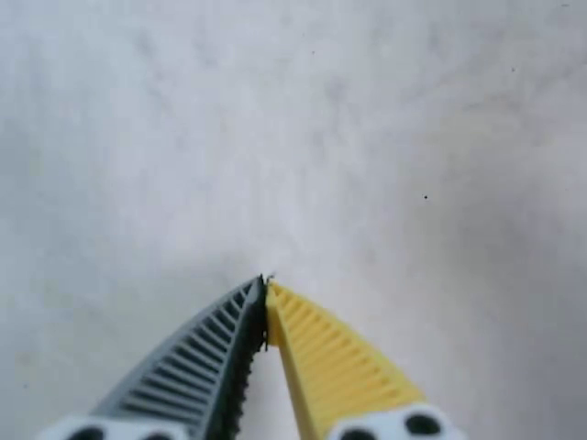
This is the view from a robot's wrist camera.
The distance between the lens and pixel (193, 417) is 7.8 centimeters.
The z-distance from the camera to pixel (100, 31) is 20.1 centimeters.
The z-distance from the camera to pixel (541, 99) is 17.7 centimeters.
The direct distance between pixel (511, 38) and pixel (541, 99) works out to 3.1 centimeters.
